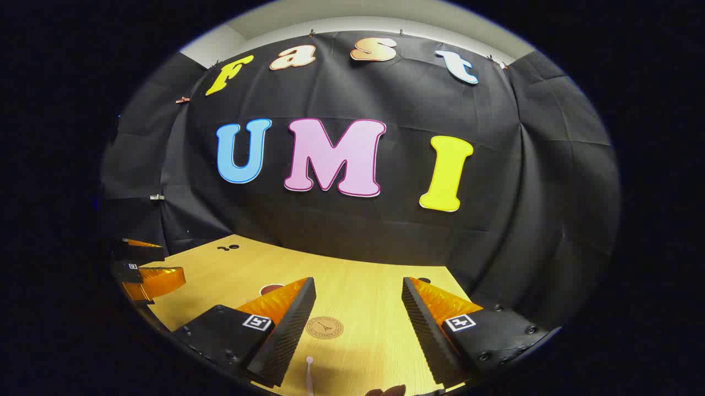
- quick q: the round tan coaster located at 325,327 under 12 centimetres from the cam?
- No.
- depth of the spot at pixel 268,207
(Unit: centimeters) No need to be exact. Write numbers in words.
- Sixty-nine centimetres.
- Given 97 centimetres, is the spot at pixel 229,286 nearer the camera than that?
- Yes.
